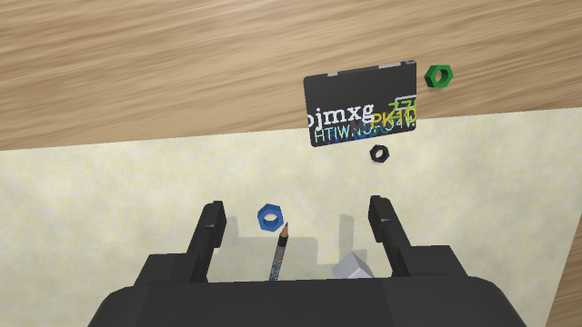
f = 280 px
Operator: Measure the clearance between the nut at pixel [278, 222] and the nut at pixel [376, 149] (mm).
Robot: About 86 mm.
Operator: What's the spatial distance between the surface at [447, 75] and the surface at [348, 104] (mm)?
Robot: About 76 mm.
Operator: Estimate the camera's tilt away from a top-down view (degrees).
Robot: About 20 deg.
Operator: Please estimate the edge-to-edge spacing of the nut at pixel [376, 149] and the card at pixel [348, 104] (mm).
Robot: About 6 mm.
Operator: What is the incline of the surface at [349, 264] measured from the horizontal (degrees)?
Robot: About 90 deg.
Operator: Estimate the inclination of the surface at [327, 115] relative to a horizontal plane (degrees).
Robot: About 0 deg.
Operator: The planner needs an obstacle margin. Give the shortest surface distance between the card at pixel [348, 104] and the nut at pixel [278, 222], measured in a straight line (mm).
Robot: About 58 mm.
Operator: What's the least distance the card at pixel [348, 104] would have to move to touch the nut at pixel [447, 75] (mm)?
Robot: About 7 mm.
